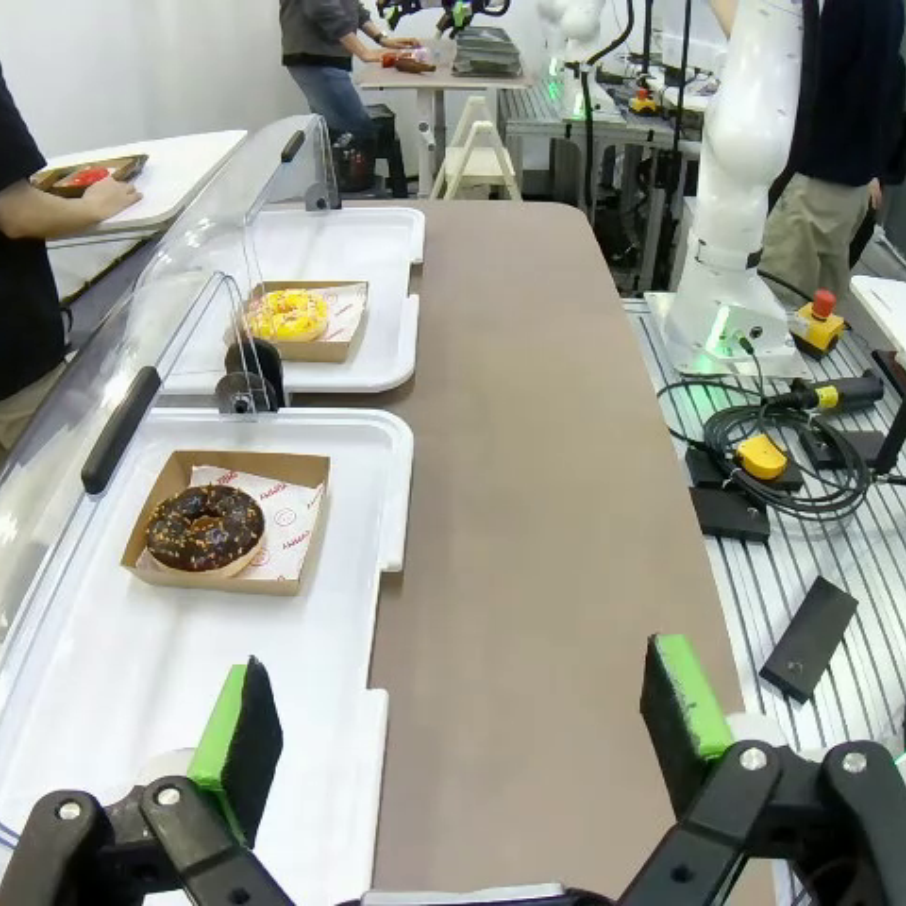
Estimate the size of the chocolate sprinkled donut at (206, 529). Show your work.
Actual span ≈ 9.0 cm
Edges: (148, 530), (263, 530)
Apparent span = 263 - 148 = 115 px
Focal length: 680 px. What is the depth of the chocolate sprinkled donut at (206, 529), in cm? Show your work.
Depth = focal length × actual span / apparent span = 680 × 9.0 / 115 = 53.2 cm
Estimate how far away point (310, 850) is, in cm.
34.8
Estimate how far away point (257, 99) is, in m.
2.78
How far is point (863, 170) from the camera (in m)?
1.15
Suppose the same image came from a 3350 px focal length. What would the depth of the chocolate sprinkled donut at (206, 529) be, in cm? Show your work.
Depth = focal length × actual span / apparent span = 3350 × 9.0 / 115 = 262.2 cm
